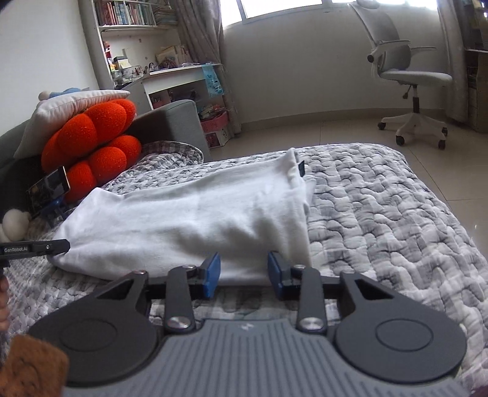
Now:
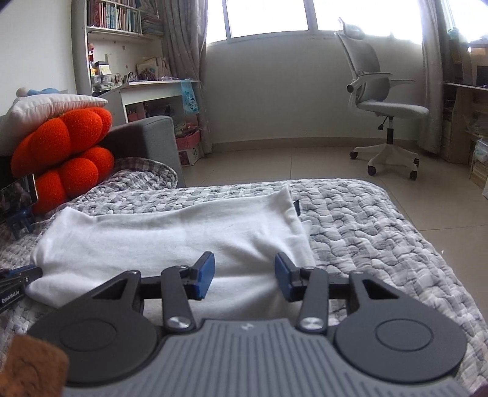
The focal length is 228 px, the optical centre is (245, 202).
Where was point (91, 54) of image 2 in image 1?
[107, 51]
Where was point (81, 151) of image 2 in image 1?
[108, 141]
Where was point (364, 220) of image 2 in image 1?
[371, 178]
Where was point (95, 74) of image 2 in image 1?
[114, 69]
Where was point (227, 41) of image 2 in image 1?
[243, 22]
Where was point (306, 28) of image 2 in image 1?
[319, 2]
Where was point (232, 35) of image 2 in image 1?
[247, 16]
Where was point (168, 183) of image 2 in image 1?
[195, 162]
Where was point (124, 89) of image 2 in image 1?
[146, 79]
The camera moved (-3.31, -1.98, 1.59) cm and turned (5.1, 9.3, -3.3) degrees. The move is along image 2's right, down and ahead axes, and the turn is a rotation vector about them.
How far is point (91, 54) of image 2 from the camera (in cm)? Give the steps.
Match in image 1: (107, 51)
Lens distortion: too large to triangulate
Depth: about 95.8 cm
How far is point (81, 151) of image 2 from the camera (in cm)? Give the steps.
Match in image 1: (108, 141)
Lens distortion: too large to triangulate
Depth: about 54.0 cm
